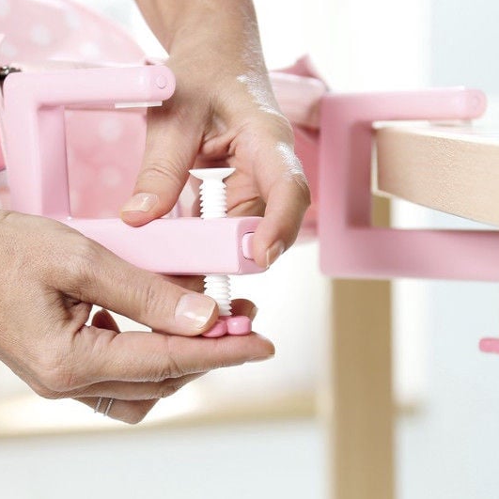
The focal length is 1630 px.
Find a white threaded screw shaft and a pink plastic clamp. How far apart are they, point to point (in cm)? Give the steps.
White threaded screw shaft: pixel (214, 211), depth ≈ 64.7 cm
Pink plastic clamp: pixel (412, 244), depth ≈ 80.4 cm
Difference in the image plane ≈ 9.5 cm
Depth difference = 80.4 - 64.7 = 15.7 cm
Distance = sqrt(difference in the image plane^2 + depth difference^2) = sqrt(9.5^2 + 15.7^2) = 18.4 cm
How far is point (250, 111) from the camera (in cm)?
74.0
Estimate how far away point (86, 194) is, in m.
0.843
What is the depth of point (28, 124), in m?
0.708
